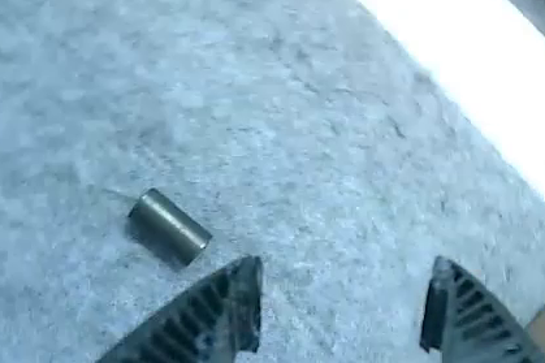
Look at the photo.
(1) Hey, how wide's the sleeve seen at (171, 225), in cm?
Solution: 1.5cm.
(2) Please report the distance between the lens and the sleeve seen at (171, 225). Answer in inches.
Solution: 10.0in.
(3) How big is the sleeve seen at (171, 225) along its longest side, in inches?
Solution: 1.4in.
